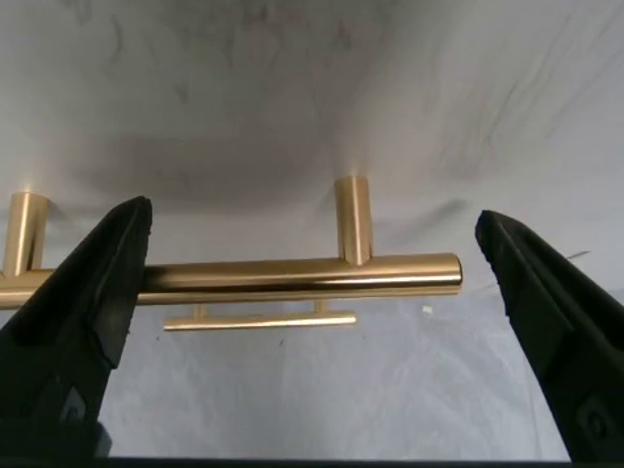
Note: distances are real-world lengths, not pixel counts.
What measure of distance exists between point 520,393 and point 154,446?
1.467 feet

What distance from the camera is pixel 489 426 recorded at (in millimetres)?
516

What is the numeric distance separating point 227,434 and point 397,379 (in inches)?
8.38

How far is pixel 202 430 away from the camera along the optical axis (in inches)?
19.90

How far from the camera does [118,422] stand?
1.676 ft

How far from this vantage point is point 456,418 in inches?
20.39

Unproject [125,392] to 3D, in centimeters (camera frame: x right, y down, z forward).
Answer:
(-23.0, 19.5, 51.6)

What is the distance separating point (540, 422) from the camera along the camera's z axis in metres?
0.518

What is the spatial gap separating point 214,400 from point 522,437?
0.364 m

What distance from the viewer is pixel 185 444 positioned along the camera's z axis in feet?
1.640

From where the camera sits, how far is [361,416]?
0.519m

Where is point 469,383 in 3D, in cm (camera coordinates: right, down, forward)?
(18.8, 17.9, 52.6)

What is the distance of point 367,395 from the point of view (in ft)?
1.713
